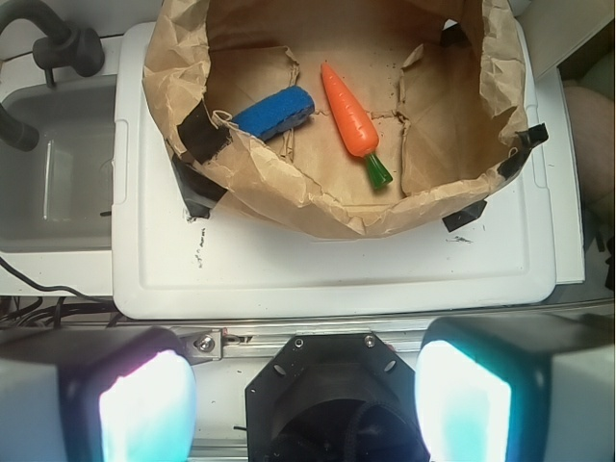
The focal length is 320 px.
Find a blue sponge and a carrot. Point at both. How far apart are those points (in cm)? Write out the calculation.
Blue sponge: pixel (274, 112), depth ~ 27.2 cm
Carrot: pixel (349, 118), depth ~ 27.7 cm
Offset in the image plane ~ 6.6 cm
Depth offset = 27.7 - 27.2 = 0.5 cm
Total distance = sqrt(offset in the image plane**2 + depth offset**2) = sqrt(6.6**2 + 0.5**2) = 6.6 cm
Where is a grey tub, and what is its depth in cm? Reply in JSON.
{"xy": [48, 173], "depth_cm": 35.3}
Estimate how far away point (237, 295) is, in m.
0.287
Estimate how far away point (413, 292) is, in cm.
28.1
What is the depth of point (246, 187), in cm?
18.4
